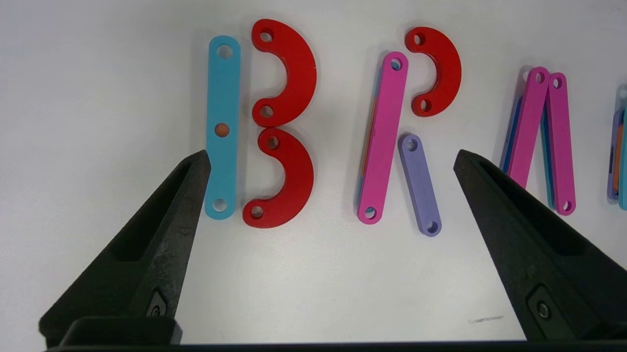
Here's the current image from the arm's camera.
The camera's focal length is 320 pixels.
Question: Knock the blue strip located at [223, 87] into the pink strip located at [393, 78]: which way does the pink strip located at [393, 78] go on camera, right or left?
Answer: right

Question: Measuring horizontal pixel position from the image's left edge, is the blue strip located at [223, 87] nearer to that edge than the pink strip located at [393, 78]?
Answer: yes

